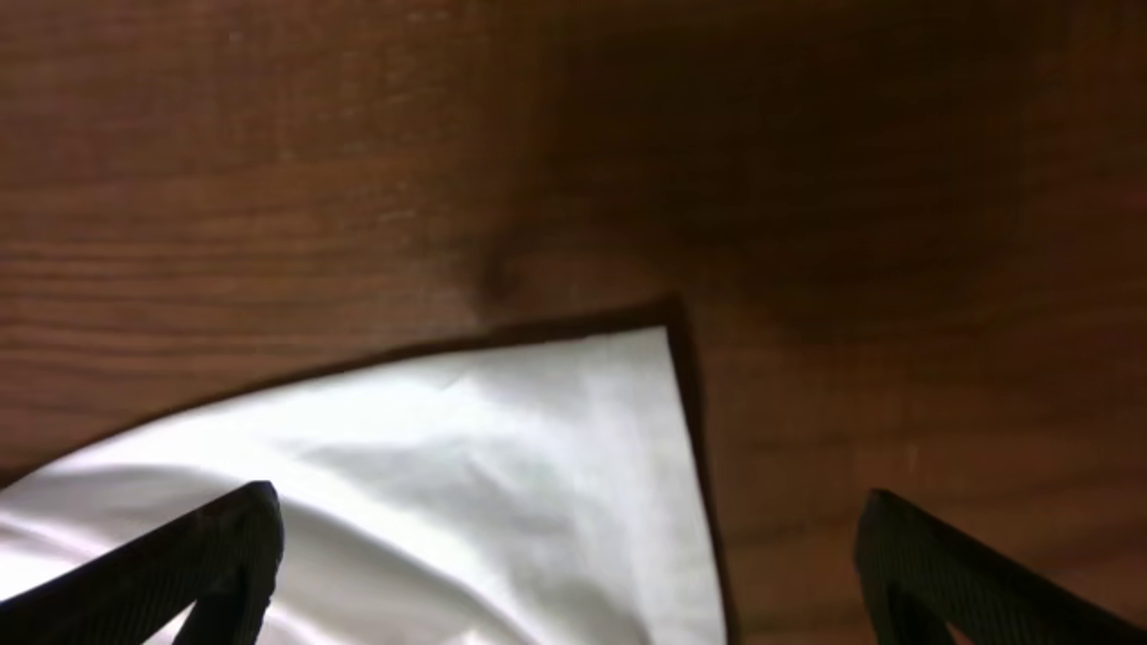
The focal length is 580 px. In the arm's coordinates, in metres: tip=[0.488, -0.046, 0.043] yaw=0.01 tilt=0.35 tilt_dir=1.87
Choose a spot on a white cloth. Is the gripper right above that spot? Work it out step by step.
White cloth: pixel (479, 473)
Going straight down, the gripper lands at: (589, 444)
Gap right in the image ≈ -0.027 m
Gap up in the image ≈ -0.010 m
Image right, in the arm's axes = (cos(yaw), sin(yaw)) = (cos(0.01), sin(0.01)) = (1.000, 0.010)
Image up, in the arm's axes = (-sin(yaw), cos(yaw)) = (-0.010, 1.000)
Move = gap right * image right + gap up * image up = -0.027 * (1.000, 0.010) + (-0.010) * (-0.010, 1.000) = (-0.027, -0.010) m
Goal = tip + move = (0.488, -0.046) + (-0.027, -0.010) = (0.461, -0.056) m
Length of the move = sqrt((-0.027)^2 + (-0.010)^2) = 0.029 m
Lined up (within 0.02 m)? 0.029 >= 0.02, so no
